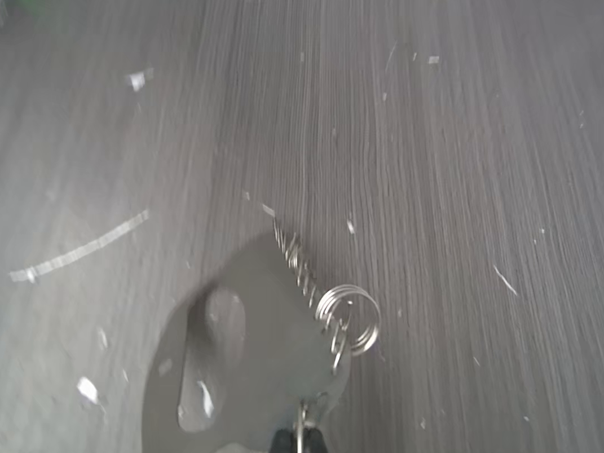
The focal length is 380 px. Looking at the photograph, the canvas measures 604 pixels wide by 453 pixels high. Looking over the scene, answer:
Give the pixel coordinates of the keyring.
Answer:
[248, 352]

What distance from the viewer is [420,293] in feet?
0.836

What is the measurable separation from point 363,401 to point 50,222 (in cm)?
21.0

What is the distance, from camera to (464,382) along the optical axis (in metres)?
0.239

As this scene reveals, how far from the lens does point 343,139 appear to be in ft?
0.943

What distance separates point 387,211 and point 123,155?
0.599ft

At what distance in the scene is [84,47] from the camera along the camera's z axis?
27.1cm

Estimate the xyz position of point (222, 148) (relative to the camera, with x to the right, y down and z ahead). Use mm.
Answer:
(-56, -50, 264)

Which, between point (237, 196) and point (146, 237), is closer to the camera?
point (146, 237)

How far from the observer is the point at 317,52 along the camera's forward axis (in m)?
0.315

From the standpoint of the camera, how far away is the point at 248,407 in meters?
0.207

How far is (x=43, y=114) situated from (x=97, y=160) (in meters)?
0.047

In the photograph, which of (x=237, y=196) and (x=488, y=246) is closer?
(x=237, y=196)

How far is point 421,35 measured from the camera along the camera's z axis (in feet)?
1.142

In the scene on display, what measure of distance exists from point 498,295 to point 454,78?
18.1 centimetres

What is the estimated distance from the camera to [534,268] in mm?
281

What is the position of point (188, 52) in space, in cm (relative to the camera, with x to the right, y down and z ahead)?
(-8.6, -12.3, 28.8)

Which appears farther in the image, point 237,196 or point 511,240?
point 511,240
